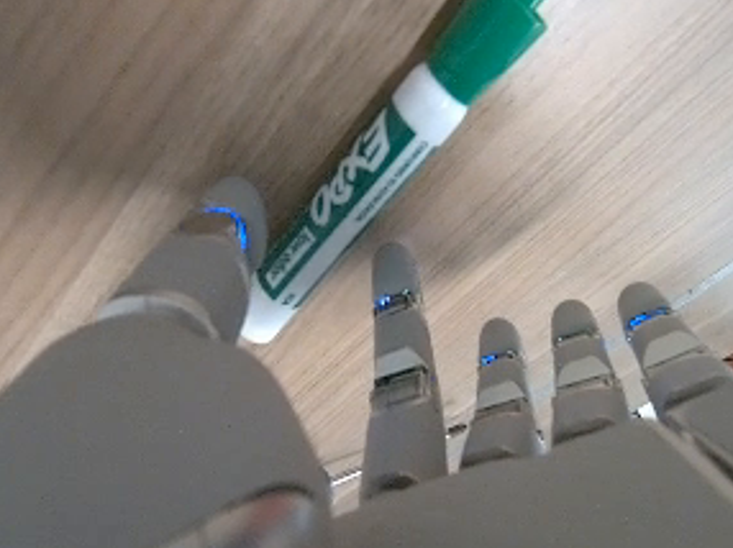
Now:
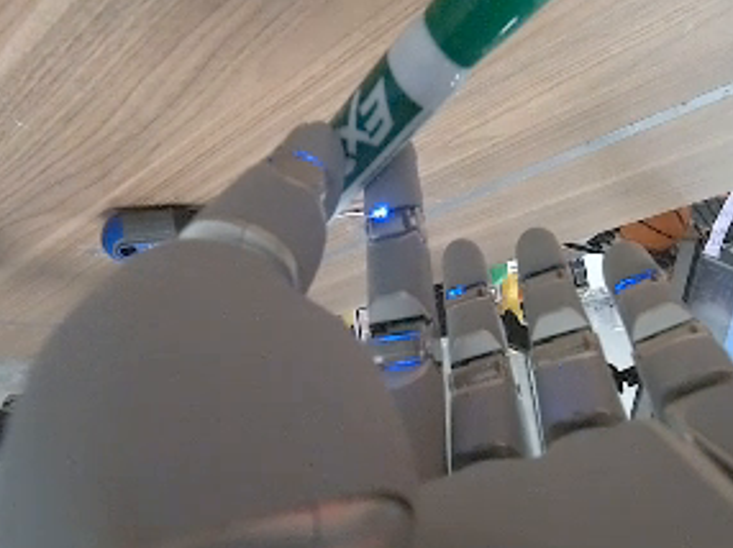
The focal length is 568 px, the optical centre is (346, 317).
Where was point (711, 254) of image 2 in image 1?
out of view
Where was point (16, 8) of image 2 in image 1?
[27, 320]
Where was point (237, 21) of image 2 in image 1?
hidden
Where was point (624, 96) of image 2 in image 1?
out of view
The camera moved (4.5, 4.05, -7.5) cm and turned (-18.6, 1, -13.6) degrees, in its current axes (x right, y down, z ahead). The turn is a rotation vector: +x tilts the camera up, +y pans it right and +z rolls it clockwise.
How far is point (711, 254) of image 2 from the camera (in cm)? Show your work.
In image 1: out of view, so can't triangulate
Estimated depth ≈ 74.6 cm
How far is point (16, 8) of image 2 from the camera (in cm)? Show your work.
In image 1: (27, 320)
Lens distortion: small, but non-square pixels can throw off triangulation
Estimated depth ≈ 22.6 cm
